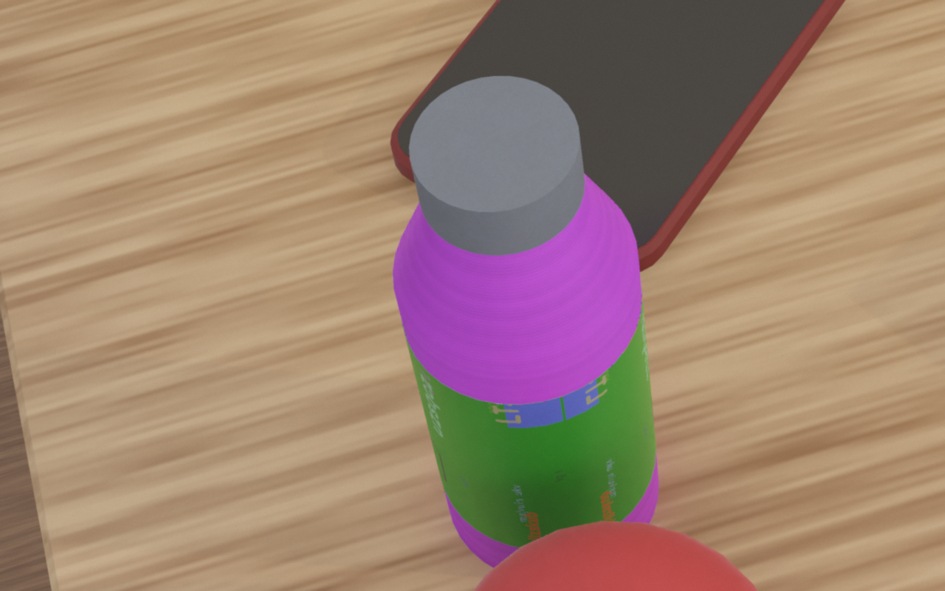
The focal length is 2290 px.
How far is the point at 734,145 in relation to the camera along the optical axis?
542 millimetres

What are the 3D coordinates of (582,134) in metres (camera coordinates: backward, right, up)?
(-0.545, 0.026, 0.038)

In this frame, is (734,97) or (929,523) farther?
(734,97)

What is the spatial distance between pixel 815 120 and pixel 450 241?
17.2 centimetres

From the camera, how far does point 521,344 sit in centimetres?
41.5

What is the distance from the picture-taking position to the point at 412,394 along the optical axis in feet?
1.70

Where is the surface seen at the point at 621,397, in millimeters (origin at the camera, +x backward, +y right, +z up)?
(-442, 29, -20)

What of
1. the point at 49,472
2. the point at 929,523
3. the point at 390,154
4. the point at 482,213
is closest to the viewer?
the point at 482,213

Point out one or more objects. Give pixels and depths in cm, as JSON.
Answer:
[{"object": "bottle", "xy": [523, 321], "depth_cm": 41.3}]

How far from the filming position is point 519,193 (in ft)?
1.29

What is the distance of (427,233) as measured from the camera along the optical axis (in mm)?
414

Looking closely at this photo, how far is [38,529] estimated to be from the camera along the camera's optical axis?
4.114 ft

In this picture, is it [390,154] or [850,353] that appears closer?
[850,353]

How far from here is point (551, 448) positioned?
0.44 m

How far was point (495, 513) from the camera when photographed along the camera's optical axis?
0.47 meters

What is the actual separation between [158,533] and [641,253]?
0.13 m

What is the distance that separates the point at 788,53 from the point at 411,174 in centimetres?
9.5

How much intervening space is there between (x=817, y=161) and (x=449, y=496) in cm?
12.9
